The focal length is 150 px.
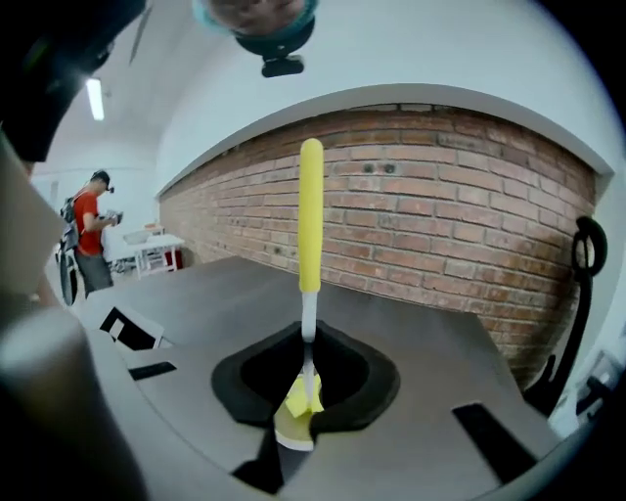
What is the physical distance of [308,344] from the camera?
97 mm

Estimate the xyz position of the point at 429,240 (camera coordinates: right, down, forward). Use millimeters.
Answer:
(372, -24, 398)

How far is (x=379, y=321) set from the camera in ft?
1.191

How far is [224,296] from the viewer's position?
43.1 cm

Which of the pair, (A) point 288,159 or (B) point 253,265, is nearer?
(A) point 288,159

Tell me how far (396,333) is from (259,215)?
749mm

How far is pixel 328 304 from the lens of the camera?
0.443 metres

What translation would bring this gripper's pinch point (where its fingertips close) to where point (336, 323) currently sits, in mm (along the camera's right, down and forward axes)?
(71, 144, 252)

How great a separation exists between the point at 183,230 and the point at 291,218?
165.2 centimetres

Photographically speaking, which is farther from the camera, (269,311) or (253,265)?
(253,265)

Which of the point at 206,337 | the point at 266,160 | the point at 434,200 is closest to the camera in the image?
the point at 206,337

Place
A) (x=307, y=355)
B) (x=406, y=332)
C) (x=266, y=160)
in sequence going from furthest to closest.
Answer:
(x=266, y=160)
(x=406, y=332)
(x=307, y=355)

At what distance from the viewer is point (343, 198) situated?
1.694 feet

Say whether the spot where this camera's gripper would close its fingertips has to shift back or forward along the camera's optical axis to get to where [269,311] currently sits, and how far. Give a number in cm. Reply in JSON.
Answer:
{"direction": "forward", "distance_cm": 28.4}

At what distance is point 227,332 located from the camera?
0.961 ft

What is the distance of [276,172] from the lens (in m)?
0.646

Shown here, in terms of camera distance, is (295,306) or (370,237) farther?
(370,237)

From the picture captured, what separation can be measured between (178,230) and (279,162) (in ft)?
6.142

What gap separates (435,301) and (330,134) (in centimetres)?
72.6

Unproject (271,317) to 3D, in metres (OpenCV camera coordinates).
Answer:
(-0.109, 0.186, 0.366)

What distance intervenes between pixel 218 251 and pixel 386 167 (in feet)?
3.797

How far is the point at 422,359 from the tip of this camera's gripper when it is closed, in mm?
324

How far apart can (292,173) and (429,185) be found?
523mm

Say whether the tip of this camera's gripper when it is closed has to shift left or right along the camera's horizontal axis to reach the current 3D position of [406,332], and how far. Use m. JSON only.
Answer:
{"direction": "right", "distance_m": 0.248}

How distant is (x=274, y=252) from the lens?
72.0 centimetres

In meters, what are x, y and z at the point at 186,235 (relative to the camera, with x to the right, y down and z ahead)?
(-1.433, -0.141, 1.386)

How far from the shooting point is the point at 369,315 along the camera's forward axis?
15.42 inches
